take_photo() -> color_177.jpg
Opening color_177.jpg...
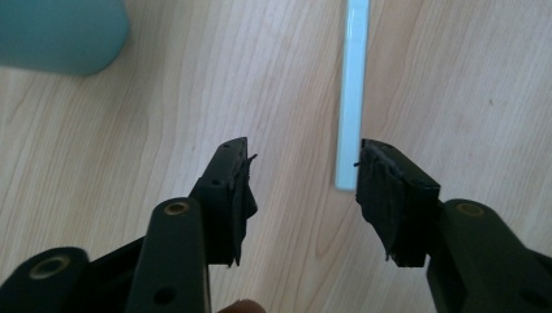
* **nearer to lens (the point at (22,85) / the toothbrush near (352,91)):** toothbrush near (352,91)
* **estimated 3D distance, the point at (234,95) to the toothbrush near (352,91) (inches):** 2.8
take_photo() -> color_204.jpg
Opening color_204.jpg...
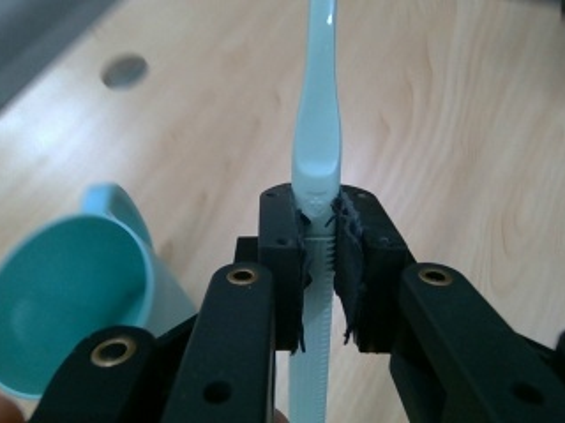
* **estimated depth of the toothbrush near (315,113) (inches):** 3.9
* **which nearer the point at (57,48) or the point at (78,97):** point at (78,97)
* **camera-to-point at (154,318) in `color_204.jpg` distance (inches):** 6.8
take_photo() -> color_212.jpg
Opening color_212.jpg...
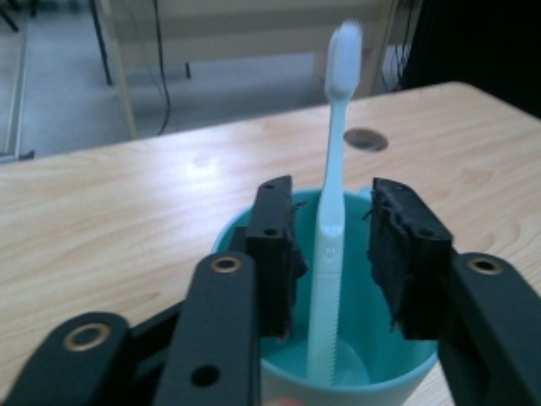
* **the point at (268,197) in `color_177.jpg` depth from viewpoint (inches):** 6.9
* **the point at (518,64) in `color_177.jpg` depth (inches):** 6.1
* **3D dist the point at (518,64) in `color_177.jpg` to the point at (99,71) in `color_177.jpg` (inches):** 9.8
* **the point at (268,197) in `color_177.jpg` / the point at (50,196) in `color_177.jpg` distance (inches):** 6.0
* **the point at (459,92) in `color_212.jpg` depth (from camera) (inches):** 19.8
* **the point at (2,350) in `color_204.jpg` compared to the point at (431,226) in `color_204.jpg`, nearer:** point at (2,350) in `color_204.jpg`
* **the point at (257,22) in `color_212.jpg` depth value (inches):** 54.2
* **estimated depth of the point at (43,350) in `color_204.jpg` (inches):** 7.7
